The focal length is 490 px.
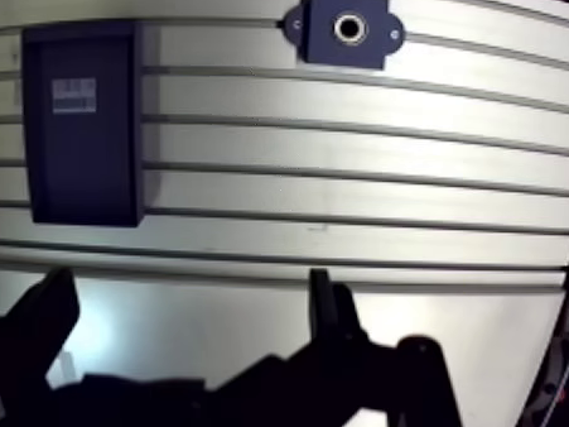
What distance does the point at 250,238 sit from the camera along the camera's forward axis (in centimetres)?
52.4

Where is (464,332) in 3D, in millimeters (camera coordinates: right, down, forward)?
(225, 147, 560)

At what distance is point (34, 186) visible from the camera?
0.472 metres

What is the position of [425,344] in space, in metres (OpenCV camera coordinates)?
(0.036, 0.033, 0.117)

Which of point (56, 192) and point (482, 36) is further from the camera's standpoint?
point (56, 192)

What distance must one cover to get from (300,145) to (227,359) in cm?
26.8

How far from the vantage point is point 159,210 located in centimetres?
51.6

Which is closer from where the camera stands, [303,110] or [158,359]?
[303,110]

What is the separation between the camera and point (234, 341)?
1.818 ft

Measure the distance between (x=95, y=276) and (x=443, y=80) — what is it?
44.1 cm

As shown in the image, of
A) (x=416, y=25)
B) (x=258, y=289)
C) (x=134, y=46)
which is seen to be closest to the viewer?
(x=134, y=46)

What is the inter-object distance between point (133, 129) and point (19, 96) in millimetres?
150

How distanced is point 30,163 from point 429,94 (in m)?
0.425

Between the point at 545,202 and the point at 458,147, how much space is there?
0.140 meters

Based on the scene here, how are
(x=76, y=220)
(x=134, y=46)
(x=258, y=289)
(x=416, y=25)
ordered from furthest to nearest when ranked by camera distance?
1. (x=258, y=289)
2. (x=76, y=220)
3. (x=416, y=25)
4. (x=134, y=46)

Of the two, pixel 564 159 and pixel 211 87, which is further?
pixel 564 159

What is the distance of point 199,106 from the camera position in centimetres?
47.6

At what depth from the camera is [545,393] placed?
58.9 centimetres

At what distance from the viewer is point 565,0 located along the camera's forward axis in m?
0.444

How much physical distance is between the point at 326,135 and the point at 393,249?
0.149m

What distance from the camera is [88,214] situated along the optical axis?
0.503m

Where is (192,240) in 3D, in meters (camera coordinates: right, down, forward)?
(-0.101, 0.030, 0.523)

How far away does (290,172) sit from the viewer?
1.661 ft
